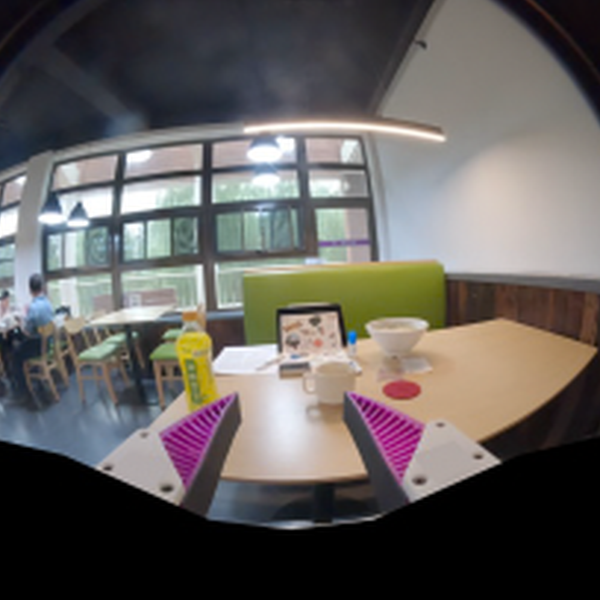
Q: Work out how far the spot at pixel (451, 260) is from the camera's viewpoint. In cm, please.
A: 191.4 centimeters
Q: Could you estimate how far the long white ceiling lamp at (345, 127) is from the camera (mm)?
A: 1185 millimeters
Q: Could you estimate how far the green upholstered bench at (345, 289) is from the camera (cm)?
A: 156.3 centimeters
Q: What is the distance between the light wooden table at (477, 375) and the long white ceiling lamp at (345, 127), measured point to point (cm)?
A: 134.6 centimeters
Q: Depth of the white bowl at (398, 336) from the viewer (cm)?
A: 70.9 centimeters
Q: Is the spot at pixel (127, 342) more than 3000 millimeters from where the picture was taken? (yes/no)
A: no
